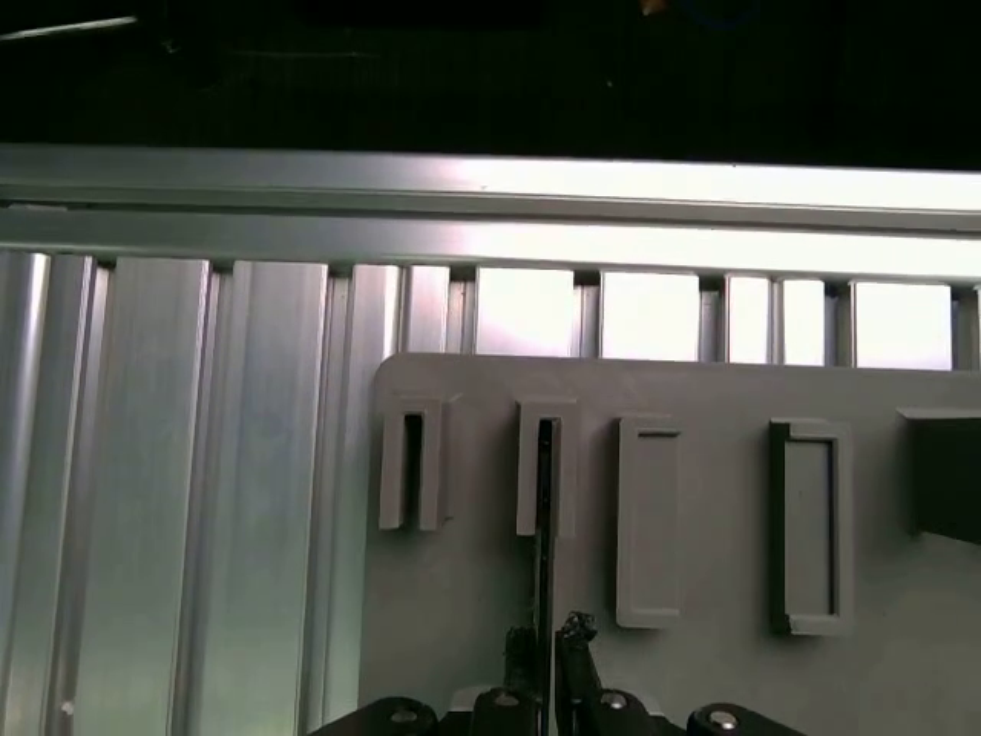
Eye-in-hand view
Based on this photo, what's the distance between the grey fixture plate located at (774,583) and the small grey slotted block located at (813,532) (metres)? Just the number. 0.019
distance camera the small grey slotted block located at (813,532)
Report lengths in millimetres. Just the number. 170
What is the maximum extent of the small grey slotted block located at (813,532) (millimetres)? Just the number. 59
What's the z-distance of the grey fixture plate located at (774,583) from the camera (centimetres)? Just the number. 17.5
